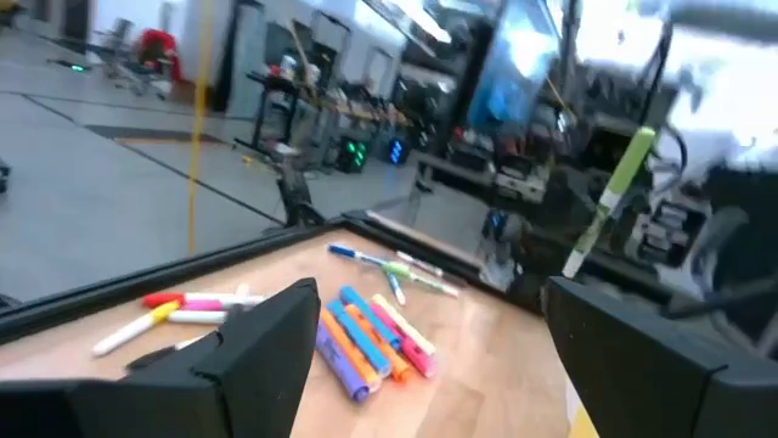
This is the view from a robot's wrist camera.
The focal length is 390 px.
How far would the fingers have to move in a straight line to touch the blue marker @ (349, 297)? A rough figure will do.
approx. 0.41 metres

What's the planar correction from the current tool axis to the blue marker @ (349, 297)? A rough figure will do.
left 0.07 metres, down 0.21 metres

